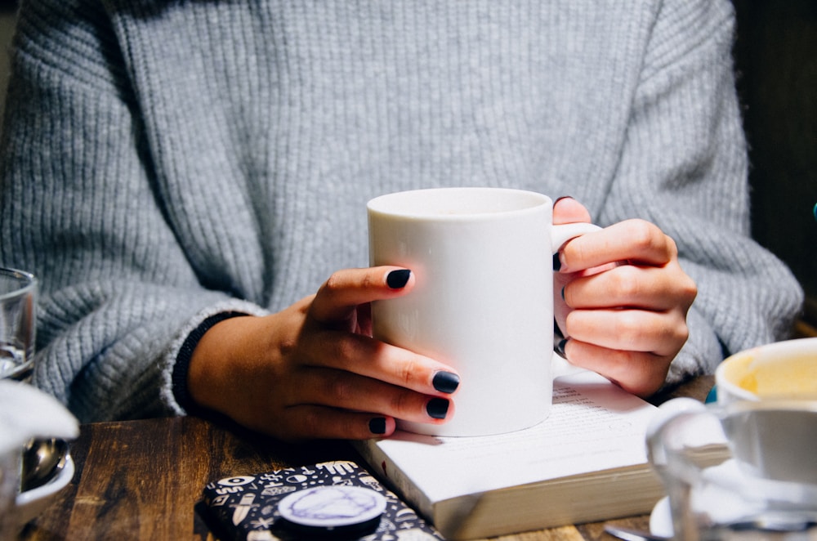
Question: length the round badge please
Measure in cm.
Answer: ~4.2 centimetres.

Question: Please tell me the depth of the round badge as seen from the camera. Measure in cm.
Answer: ~47.1 centimetres.

